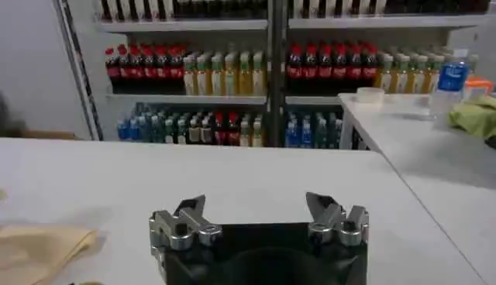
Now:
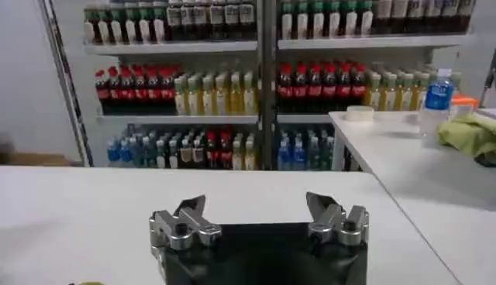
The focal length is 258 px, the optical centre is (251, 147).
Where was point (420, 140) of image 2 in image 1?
[430, 122]
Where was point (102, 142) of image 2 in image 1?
[112, 121]
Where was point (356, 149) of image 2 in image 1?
[365, 130]
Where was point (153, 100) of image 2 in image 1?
[161, 79]
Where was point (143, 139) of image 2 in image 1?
[152, 117]
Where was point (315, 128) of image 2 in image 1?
[323, 110]
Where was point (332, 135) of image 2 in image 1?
[341, 117]
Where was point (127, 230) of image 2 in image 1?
[142, 198]
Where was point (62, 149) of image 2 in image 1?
[73, 127]
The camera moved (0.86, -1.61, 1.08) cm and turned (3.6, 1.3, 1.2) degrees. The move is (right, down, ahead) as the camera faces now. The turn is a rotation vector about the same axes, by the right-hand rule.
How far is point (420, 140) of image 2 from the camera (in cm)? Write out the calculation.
In image 1: (430, 122)
Lens distortion: small
With the camera's turn undone = (430, 122) rotated by (-3.6, -1.3, -1.2) degrees = (420, 135)
Shift in y = 135 - 140 = -5 px, too small to triangulate
Depth by eye ~ 77.7 cm
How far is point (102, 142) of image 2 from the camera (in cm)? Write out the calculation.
In image 1: (112, 121)
Lens distortion: small
With the camera's turn undone = (112, 121) rotated by (-3.6, -1.3, -1.2) degrees = (105, 140)
Shift in x = 105 - 102 = 3 px, too small to triangulate
Depth by eye ~ 158.8 cm
